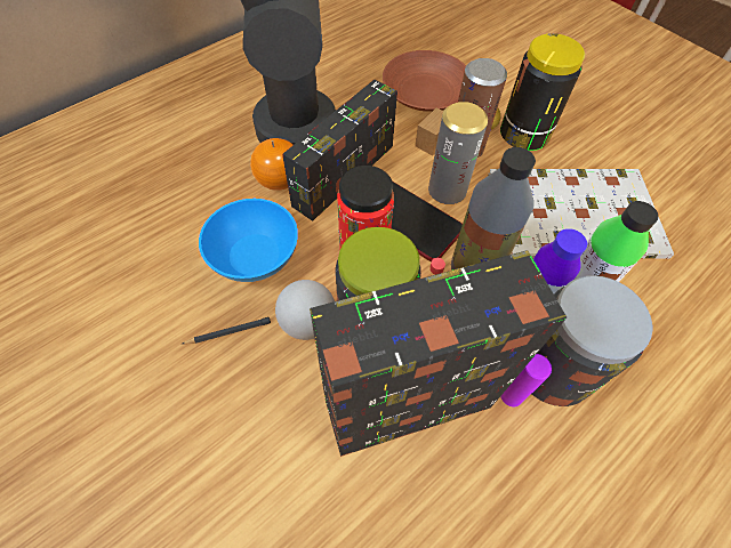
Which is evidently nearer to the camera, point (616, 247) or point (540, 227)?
point (616, 247)

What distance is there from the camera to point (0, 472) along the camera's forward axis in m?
0.48

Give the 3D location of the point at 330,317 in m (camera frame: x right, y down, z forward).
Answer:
(-0.024, 0.030, 0.328)

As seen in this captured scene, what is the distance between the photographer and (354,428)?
41.1cm

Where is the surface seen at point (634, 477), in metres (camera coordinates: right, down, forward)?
(0.269, 0.204, 0.486)

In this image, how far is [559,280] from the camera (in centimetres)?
50.3

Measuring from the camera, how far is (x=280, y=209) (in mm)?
602

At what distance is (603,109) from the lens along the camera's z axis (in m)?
0.77

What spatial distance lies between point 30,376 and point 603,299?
59.2 centimetres

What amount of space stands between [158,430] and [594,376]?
430 mm

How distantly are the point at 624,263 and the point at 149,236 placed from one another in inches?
22.18

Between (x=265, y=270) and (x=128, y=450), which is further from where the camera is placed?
(x=265, y=270)

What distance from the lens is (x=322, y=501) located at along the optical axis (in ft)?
1.54

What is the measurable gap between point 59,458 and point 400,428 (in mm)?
341

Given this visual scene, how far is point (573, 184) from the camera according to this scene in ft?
2.21

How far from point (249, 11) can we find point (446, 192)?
315mm

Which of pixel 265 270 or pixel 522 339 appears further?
pixel 265 270

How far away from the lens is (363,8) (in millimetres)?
904

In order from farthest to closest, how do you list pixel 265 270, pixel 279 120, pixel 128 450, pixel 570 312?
pixel 279 120
pixel 265 270
pixel 128 450
pixel 570 312

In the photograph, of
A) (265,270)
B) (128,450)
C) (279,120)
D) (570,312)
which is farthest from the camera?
(279,120)

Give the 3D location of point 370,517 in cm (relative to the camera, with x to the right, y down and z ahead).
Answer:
(0.5, 23.2, 46.3)

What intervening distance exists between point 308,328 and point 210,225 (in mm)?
192

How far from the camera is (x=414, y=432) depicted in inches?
19.71
